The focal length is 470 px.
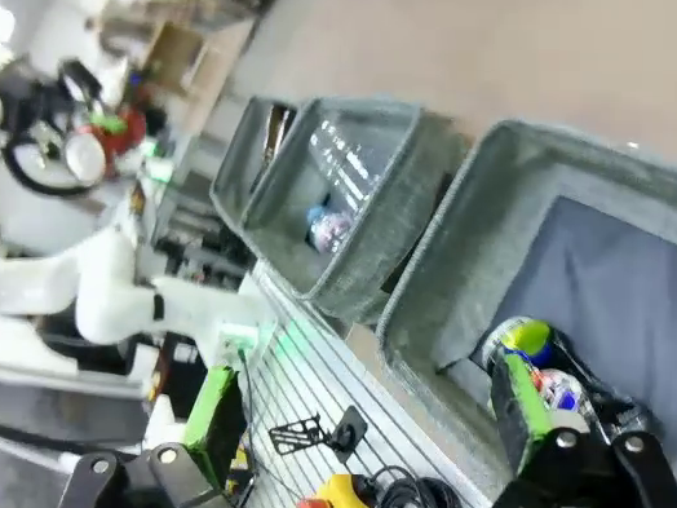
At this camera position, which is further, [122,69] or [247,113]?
[122,69]

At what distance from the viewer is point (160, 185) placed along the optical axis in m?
2.314

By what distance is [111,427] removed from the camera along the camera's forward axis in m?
3.947

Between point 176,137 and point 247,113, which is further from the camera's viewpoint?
point 176,137

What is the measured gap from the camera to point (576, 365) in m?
0.309

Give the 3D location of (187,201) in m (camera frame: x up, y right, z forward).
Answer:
(0.266, -0.763, 2.294)

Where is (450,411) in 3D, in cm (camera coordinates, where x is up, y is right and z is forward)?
(-11.1, 7.8, 31.2)

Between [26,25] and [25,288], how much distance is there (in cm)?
448.5

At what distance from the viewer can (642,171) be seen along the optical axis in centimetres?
24.9

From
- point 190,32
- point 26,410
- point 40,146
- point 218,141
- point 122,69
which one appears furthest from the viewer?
point 26,410

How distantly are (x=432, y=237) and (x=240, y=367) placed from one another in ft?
2.451

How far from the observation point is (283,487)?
0.793m

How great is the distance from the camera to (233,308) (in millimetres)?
1010

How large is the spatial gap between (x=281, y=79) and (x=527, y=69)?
69.3cm

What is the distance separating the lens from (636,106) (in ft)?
1.067

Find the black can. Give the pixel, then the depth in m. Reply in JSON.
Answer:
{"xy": [570, 361], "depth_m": 0.313}

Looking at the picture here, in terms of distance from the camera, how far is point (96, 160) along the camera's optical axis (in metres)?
0.456

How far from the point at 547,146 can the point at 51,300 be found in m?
0.893
